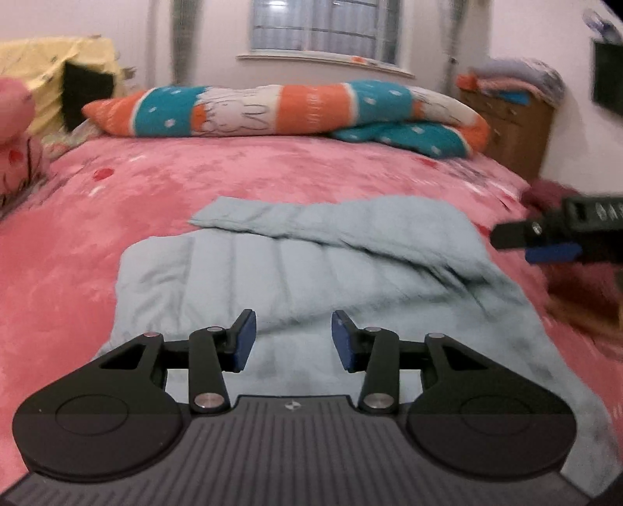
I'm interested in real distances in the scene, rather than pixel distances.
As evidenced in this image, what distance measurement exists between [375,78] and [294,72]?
678 millimetres

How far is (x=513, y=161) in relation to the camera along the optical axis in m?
1.389

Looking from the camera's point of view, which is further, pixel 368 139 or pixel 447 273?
pixel 368 139

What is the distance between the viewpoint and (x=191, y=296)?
21.1cm

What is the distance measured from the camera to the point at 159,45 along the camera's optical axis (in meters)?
1.743

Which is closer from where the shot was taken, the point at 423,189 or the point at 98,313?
the point at 98,313

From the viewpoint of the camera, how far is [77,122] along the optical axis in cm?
91.2

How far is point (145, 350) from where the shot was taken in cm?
7.9

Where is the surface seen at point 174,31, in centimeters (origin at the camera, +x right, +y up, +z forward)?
(-96.5, 169.1, 166.3)

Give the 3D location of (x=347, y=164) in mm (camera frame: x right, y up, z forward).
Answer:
(114, 182, 622)

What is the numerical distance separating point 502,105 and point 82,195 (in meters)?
2.195

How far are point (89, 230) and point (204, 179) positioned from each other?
0.237m

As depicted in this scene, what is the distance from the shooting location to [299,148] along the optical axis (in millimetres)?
715

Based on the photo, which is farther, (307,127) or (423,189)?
(307,127)

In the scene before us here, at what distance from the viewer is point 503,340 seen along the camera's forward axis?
20.1 centimetres

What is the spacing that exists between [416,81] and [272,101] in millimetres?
1948

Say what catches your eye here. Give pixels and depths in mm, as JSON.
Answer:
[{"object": "pale blue quilted puffer jacket", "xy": [312, 288], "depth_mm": 238}, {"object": "pink plush bed cover", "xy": [117, 202], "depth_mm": 440}, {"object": "wooden dresser", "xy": [510, 132], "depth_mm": 1370}]

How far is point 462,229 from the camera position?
292 millimetres
